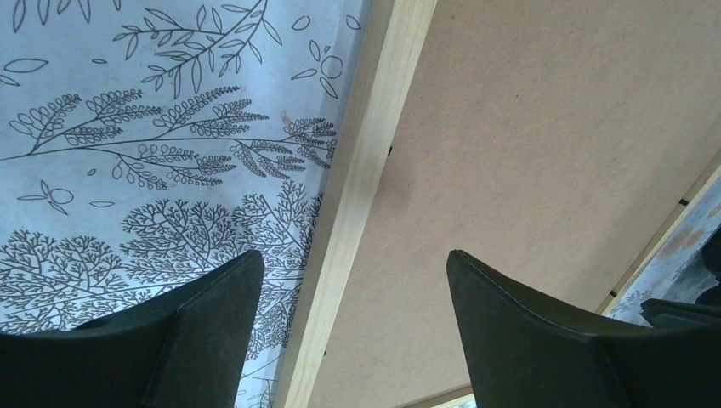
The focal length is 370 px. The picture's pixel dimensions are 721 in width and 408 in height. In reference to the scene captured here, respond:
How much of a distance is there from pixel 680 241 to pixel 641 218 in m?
0.150

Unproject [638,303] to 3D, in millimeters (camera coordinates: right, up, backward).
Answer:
(340, -117, -445)

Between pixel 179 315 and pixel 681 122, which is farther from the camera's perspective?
pixel 681 122

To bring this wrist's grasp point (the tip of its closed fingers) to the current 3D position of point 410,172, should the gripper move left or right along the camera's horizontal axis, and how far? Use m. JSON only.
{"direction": "right", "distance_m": 0.023}

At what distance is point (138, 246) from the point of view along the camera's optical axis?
0.134 meters

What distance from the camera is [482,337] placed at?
10.8cm

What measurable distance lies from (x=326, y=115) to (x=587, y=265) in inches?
10.62

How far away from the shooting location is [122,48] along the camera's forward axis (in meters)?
0.101

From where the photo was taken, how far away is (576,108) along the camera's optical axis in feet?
0.605

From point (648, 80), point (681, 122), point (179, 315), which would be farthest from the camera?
point (681, 122)

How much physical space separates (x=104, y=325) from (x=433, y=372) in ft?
0.835

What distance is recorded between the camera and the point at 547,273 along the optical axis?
0.274 meters

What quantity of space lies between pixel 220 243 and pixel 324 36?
89 mm

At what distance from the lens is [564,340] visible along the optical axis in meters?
0.065

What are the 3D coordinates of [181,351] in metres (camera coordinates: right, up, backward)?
(-0.040, -0.032, -0.081)

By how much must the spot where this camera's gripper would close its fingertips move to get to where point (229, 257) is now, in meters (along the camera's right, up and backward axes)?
(-0.054, -0.002, -0.005)

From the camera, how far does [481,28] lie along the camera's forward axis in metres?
0.136

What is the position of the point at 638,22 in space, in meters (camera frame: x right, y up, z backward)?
(0.129, 0.087, -0.170)

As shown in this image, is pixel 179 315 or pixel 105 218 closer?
pixel 179 315

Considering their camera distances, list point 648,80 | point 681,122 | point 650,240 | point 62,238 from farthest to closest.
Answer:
point 650,240 > point 681,122 > point 648,80 > point 62,238

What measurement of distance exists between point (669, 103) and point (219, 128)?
10.09 inches

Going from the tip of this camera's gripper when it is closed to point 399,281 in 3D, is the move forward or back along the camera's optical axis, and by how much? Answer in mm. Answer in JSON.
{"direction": "forward", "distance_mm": 49}

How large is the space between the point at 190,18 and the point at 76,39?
0.096 ft

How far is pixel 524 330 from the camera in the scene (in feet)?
0.266

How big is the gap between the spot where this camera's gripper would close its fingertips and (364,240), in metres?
0.021

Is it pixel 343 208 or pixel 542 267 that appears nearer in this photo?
pixel 343 208

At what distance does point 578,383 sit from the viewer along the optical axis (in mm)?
62
